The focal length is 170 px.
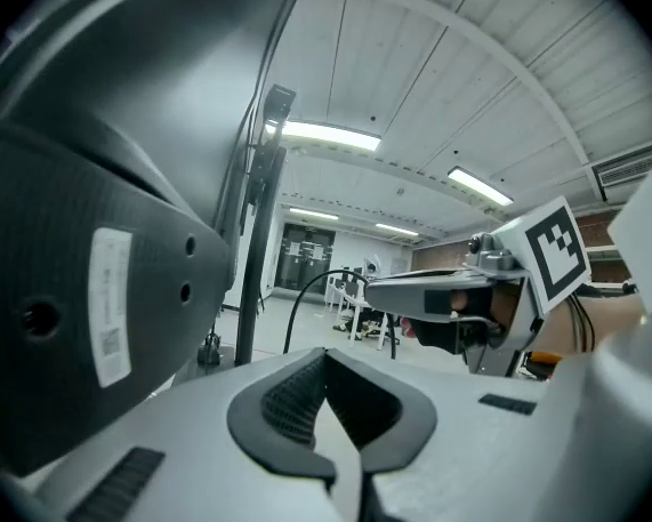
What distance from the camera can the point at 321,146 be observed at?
2.296 meters

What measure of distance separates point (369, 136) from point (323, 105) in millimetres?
683

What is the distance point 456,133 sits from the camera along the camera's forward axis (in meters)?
1.451

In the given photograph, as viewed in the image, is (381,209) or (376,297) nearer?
(376,297)

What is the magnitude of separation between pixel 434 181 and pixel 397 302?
10.474 feet

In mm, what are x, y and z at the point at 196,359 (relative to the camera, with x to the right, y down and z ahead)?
(-569, 430, 590)

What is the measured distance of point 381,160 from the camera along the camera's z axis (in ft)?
7.749

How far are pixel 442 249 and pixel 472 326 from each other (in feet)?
18.158

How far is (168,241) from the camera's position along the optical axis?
7.8 centimetres

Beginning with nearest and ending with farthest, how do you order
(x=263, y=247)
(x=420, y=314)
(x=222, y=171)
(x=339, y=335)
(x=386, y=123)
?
(x=420, y=314) < (x=222, y=171) < (x=263, y=247) < (x=386, y=123) < (x=339, y=335)

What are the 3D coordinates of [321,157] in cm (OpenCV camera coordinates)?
(-6.5, -150.0, 228.5)

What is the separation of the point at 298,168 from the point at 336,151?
0.924m

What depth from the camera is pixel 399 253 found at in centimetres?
546.6

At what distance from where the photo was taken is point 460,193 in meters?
2.499

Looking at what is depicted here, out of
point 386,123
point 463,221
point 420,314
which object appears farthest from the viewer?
point 463,221

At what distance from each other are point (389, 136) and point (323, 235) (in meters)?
3.695

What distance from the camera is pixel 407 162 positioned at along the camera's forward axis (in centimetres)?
226.4

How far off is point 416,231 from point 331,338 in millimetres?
3625

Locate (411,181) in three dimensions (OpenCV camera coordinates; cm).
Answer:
(132.4, -124.9, 239.9)

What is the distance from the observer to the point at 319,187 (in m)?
3.630

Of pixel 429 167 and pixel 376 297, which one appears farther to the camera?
pixel 429 167

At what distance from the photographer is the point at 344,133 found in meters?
1.487
